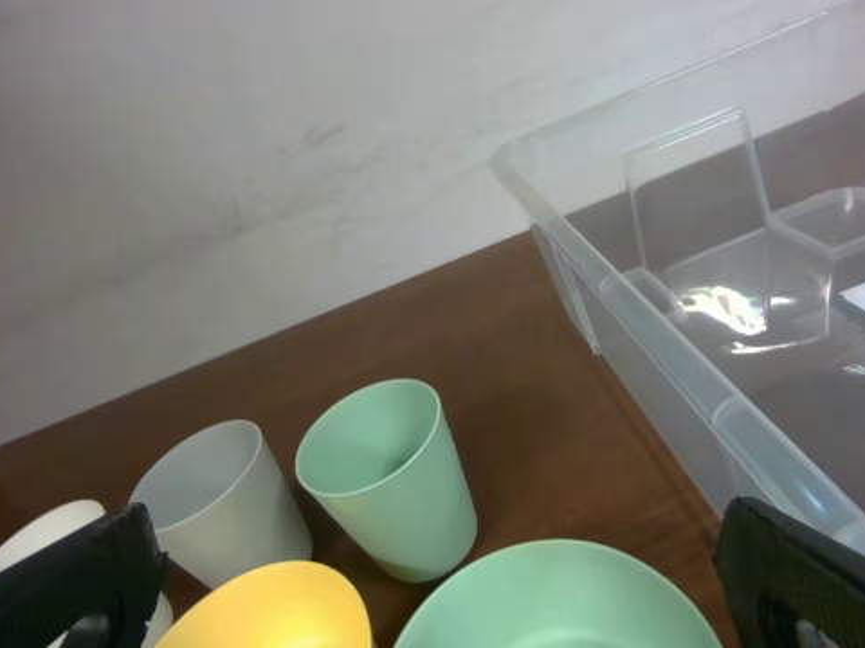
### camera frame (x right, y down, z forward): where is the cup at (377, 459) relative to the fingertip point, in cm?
[-3.7, 4.2, 23.3]

